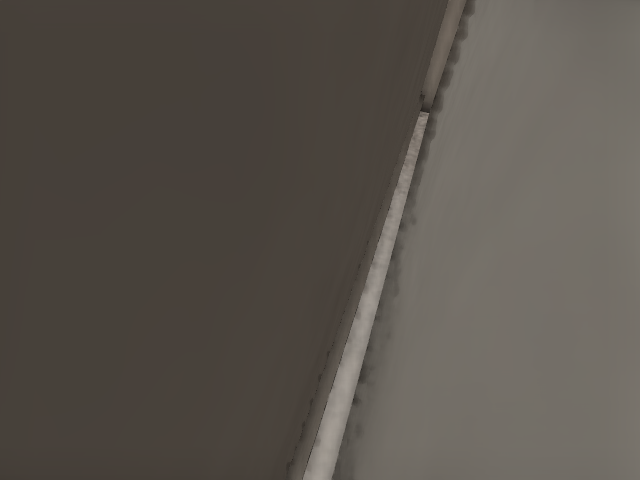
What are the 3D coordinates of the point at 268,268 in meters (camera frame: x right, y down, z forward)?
(-0.028, 0.015, 0.179)

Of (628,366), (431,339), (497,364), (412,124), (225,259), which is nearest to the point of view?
(628,366)

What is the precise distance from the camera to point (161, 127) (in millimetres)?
73

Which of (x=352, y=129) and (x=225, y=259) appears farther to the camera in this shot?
(x=352, y=129)

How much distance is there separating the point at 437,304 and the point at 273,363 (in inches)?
6.34

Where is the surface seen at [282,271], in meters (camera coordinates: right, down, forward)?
(-0.023, 0.020, 0.209)

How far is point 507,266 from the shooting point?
18.0 centimetres

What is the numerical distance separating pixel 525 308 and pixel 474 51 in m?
0.74

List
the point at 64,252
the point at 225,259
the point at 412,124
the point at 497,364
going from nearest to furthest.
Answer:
the point at 64,252 < the point at 225,259 < the point at 497,364 < the point at 412,124

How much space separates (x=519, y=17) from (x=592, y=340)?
0.39 metres

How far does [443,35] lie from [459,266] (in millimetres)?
2887

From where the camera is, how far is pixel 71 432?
0.07 meters

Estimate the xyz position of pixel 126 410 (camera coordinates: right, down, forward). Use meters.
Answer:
(-0.053, 0.047, 0.093)

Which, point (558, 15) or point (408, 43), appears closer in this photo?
point (558, 15)

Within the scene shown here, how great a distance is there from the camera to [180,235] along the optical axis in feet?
0.30

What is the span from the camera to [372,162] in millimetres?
561

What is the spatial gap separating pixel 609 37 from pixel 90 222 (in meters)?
0.21

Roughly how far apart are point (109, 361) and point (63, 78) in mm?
62

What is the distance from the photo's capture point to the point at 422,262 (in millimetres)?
505

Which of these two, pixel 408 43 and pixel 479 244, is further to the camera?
pixel 408 43

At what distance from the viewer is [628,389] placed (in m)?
0.08

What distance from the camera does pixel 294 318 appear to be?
0.979ft

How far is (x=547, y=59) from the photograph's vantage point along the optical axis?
0.723 ft
